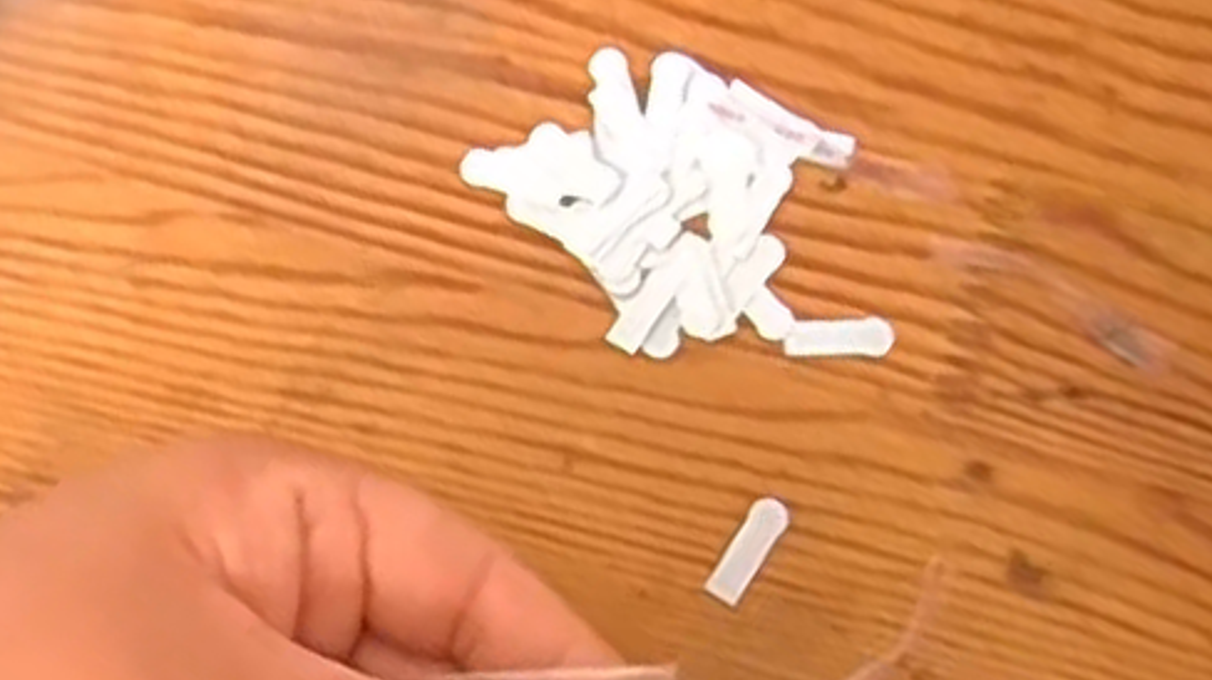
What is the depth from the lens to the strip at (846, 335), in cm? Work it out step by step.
Edges: (784, 336), (895, 339)
Physical span across the view ≈ 2.3 cm
Apparent span = sqrt((895 - 784)^2 + (339 - 336)^2) = 111 px
Focal length ≈ 1580 px
Depth = focal length * physical span / apparent span = 1580 * 2.3 / 111 = 32.7 cm
